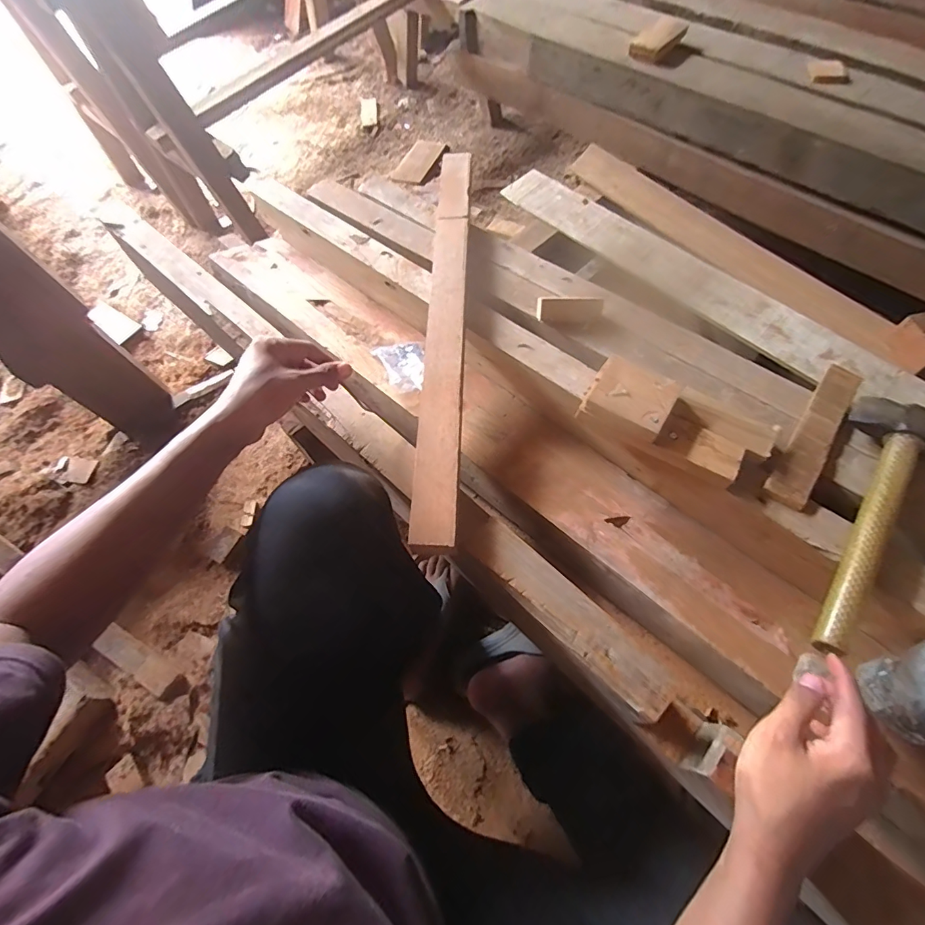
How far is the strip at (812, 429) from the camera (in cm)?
51.9
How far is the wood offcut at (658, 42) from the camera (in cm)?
87.6
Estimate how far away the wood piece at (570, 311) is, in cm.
60.2
